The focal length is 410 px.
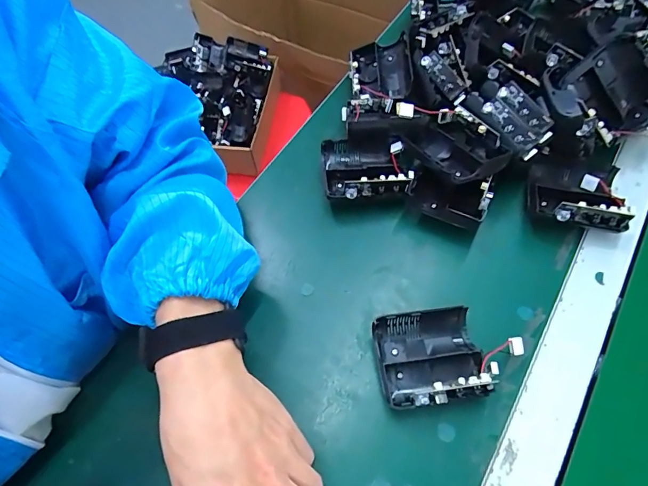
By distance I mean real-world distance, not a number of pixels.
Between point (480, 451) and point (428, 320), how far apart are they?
0.328ft

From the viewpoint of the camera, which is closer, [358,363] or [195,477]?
[195,477]

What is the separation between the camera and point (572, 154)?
1.271 feet

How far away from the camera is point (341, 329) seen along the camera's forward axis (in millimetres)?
347

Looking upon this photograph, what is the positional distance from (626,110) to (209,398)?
1.465 feet

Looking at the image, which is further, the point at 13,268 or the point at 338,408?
the point at 338,408

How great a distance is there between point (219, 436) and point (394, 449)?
0.440 feet

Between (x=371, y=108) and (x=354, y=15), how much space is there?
87.1cm

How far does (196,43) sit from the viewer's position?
2.499ft

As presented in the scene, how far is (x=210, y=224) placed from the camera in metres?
0.280

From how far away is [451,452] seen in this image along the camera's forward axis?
0.302 m

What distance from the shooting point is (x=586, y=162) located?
15.09 inches

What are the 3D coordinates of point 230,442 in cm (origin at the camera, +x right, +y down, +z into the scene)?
(-5.5, 11.8, 24.4)

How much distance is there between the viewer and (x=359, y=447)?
0.307 m

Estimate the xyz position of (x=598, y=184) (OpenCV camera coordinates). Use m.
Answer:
(0.252, -0.054, 0.381)

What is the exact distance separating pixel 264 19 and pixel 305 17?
137 millimetres

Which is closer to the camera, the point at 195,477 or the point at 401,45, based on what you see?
the point at 195,477

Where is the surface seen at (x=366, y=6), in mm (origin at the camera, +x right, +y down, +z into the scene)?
(117, -643, 1127)

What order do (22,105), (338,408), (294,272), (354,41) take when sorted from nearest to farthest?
1. (22,105)
2. (338,408)
3. (294,272)
4. (354,41)

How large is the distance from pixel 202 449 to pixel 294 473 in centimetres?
6.3

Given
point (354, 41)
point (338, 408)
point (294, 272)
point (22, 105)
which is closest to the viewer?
point (22, 105)

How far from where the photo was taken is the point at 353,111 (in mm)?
438

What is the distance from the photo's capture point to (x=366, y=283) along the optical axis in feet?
1.199
